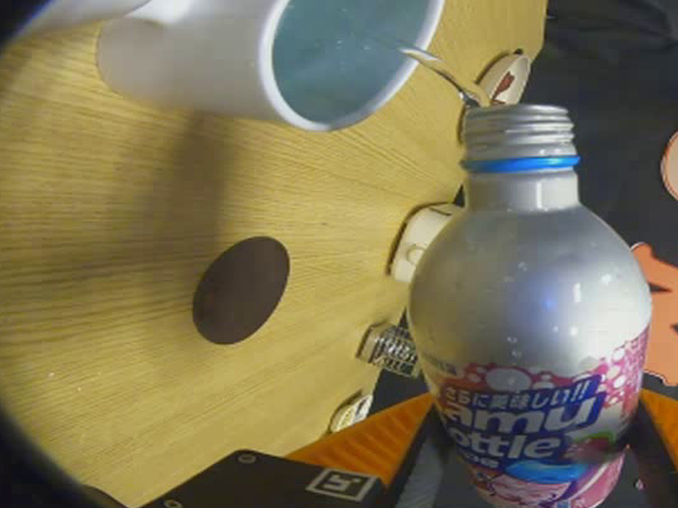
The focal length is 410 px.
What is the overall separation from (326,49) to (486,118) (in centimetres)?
10.4

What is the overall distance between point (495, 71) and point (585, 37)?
35.0 centimetres

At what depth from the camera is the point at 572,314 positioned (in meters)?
0.075

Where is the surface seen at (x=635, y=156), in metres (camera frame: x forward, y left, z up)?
(0.634, -0.559, 0.231)

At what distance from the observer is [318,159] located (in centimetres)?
33.0

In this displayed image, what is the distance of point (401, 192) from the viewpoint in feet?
1.724

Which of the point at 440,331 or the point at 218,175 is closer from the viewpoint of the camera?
the point at 440,331

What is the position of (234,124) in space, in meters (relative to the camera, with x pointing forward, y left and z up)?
(0.230, 0.068, 0.082)

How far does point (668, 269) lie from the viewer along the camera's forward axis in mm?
620

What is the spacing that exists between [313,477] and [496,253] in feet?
0.249

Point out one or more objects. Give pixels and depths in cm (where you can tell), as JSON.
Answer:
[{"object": "dark round coaster", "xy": [240, 291], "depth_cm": 33.0}, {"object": "thin stream", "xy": [435, 67]}, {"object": "bottle", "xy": [531, 331], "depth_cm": 7.8}, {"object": "cup", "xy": [277, 29]}]

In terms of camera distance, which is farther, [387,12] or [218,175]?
[218,175]

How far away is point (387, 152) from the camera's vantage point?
0.427 metres

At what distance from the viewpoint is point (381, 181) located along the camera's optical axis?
0.455 metres

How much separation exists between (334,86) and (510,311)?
0.407 feet

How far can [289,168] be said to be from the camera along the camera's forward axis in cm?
30.4

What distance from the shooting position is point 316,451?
11.0cm
